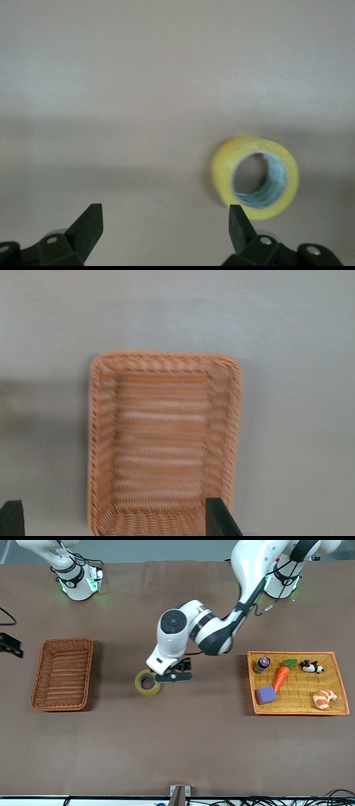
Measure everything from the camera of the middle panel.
I need to move sideways to line up with the basket at 163,447, and the move is 7 centimeters right.
In the pointing direction, the distance still to close between the jaws and the basket at 163,447 is 40 centimeters.
